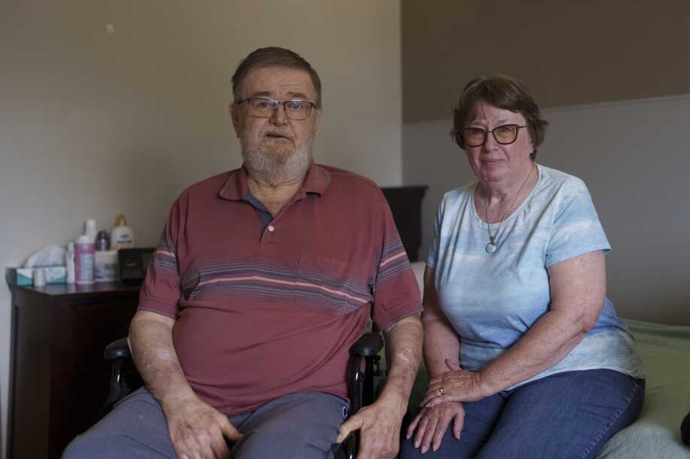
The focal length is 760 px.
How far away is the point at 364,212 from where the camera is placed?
192cm

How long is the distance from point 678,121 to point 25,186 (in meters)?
2.35

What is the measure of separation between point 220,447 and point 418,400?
0.60 m

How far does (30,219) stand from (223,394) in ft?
4.24

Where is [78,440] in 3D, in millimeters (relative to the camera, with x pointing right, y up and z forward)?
(-547, -434, 1568)

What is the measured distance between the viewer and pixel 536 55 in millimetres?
3251

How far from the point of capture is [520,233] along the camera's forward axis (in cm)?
177

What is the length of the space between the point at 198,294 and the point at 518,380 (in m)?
0.78

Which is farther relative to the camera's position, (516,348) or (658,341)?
(658,341)

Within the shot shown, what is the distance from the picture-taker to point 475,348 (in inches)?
72.6

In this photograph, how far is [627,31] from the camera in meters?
2.94

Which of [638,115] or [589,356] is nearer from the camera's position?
[589,356]

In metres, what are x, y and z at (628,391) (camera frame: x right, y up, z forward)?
(0.62, -0.36, 1.67)

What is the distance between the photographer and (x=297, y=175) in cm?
196

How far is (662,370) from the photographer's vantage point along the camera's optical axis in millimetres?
2041

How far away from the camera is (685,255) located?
9.24 ft

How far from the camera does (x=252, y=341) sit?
177 cm

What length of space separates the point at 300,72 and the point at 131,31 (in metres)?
1.20

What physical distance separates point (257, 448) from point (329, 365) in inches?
13.9

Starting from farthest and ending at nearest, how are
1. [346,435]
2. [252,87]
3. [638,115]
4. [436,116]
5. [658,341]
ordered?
[436,116] → [638,115] → [658,341] → [252,87] → [346,435]

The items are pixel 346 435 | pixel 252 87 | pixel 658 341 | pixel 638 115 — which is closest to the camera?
pixel 346 435

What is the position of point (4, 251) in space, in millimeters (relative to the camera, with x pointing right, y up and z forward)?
(-1163, -77, 2625)

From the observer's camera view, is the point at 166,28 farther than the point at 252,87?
Yes
